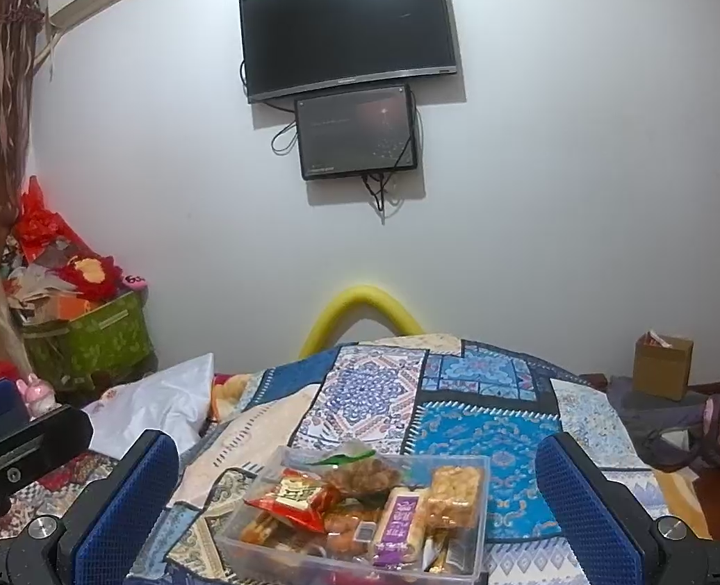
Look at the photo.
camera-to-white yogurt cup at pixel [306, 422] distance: not in this picture
the point at [302, 514] depth from viewpoint: 0.36 m
